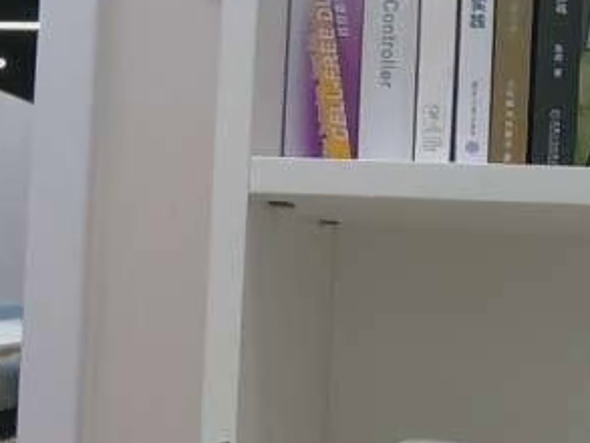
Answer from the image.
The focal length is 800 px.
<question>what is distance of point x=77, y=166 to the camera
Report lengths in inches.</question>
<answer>26.8 inches</answer>
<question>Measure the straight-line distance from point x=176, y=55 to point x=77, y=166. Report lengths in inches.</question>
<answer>4.8 inches</answer>
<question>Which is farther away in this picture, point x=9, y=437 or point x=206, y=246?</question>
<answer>Point x=9, y=437</answer>
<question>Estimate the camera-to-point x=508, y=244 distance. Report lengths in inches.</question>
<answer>23.3 inches</answer>
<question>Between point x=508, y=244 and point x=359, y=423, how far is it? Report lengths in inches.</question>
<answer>7.1 inches</answer>
